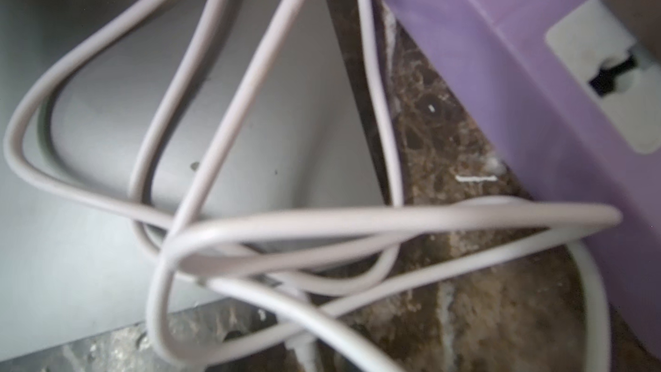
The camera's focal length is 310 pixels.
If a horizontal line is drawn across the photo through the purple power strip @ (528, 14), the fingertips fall below it.
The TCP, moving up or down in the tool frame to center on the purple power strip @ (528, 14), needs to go 3 in up.
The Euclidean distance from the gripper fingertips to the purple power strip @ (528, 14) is 4 in.
